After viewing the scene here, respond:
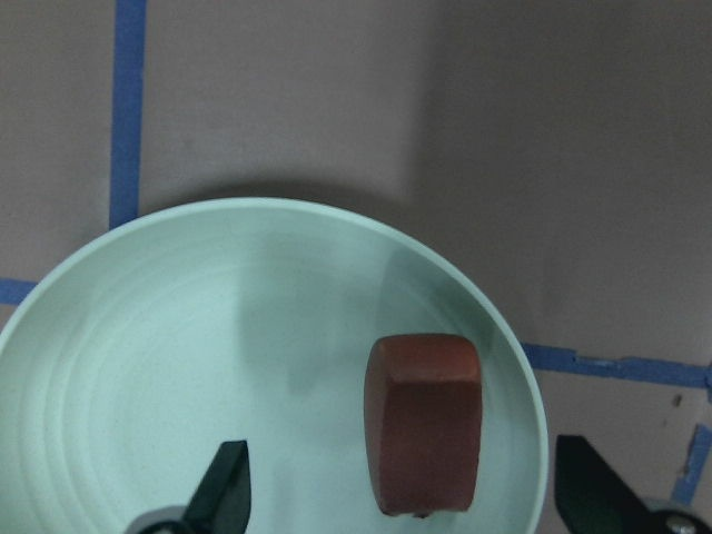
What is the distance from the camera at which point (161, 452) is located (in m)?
0.201

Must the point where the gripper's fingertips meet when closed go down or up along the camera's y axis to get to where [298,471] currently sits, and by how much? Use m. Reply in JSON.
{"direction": "down", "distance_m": 0.023}

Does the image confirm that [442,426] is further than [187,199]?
No

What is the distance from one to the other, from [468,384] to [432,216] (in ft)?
0.209

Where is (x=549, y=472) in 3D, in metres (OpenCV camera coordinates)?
(0.080, 0.086, 0.218)

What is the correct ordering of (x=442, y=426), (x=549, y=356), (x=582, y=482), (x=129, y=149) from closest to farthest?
1. (x=582, y=482)
2. (x=442, y=426)
3. (x=129, y=149)
4. (x=549, y=356)

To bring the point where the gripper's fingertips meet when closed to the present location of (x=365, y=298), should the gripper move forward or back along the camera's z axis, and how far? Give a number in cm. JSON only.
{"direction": "forward", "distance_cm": 2.8}

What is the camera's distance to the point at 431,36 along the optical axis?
0.175m

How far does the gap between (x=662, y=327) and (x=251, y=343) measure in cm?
16.0

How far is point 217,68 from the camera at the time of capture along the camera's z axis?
175 millimetres

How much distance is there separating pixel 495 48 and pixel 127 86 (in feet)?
0.415

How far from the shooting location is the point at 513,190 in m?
0.188

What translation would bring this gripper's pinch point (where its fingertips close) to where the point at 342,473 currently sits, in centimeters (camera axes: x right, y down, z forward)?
(-1.9, 2.5, 4.7)

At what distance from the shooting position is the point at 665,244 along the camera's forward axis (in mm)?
195

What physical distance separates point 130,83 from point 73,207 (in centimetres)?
4.8

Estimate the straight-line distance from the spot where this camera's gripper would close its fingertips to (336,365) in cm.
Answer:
4.7

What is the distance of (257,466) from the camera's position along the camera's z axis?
205 millimetres

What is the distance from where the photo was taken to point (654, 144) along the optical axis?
0.612 feet

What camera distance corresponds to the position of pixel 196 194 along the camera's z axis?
0.605ft

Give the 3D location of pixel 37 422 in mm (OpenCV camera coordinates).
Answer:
(-115, 55, 184)

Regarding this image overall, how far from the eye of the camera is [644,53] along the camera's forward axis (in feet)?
0.588

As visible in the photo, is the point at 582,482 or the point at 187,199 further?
the point at 187,199

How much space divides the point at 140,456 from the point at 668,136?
23.2 cm

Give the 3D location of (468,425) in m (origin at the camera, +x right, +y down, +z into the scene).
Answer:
(0.034, 0.048, 0.159)

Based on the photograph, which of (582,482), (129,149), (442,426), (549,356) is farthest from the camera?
(549,356)

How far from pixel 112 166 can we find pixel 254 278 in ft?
0.206

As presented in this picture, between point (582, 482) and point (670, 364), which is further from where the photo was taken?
point (670, 364)
